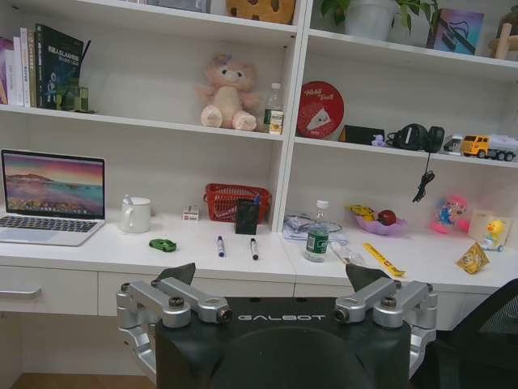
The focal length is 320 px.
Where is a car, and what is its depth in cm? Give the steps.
Position in the image: (162, 244)
Edge pixels: (150, 240), (176, 249)
Span in the image = sqrt((176 - 150)**2 + (249 - 240)**2) = 28 px
Actual span ~ 8.0 cm
Depth = focal length * actual span / span in the image = 320 * 8.0 / 28 = 91.4 cm
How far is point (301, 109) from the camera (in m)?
1.223
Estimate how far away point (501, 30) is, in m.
1.201
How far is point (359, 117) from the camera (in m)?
1.329
